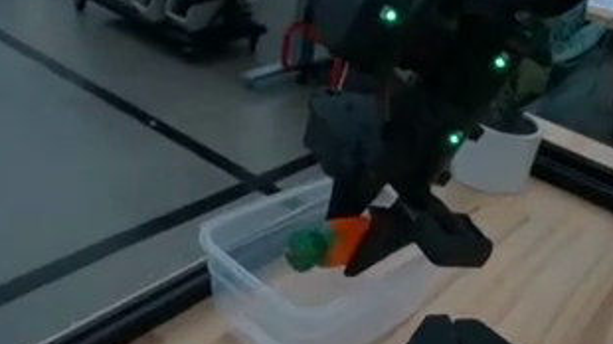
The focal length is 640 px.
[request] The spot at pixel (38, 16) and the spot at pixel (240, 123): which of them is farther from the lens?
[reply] the spot at pixel (38, 16)
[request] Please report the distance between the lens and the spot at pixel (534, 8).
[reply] 0.38 m
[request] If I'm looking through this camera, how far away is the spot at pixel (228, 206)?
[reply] 2.25 m
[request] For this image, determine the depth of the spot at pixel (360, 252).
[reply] 0.46 m
